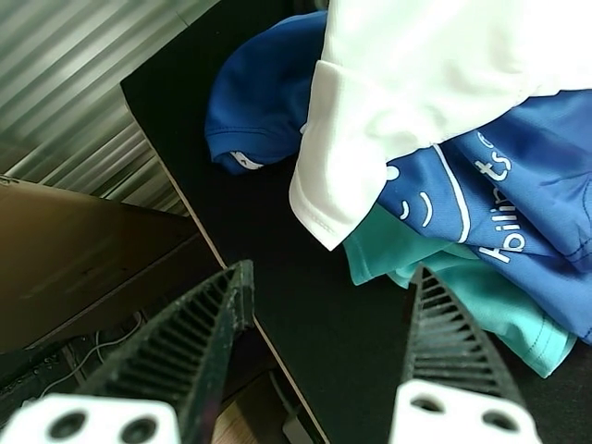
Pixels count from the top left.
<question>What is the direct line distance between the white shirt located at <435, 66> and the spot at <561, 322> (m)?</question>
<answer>0.187</answer>
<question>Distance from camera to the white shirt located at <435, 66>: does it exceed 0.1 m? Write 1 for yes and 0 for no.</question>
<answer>1</answer>
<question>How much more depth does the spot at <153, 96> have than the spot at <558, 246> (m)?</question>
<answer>0.138</answer>
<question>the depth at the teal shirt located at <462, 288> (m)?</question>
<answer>0.302</answer>
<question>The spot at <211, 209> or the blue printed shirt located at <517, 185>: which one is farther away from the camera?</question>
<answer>spot at <211, 209></answer>
